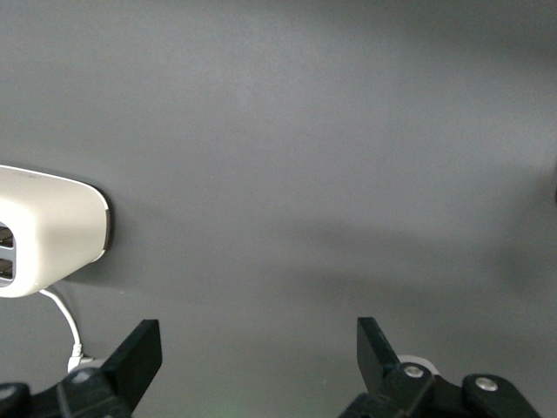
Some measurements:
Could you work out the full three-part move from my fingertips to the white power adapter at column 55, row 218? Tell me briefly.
It's 279 mm to the left, 32 mm up and 266 mm forward.

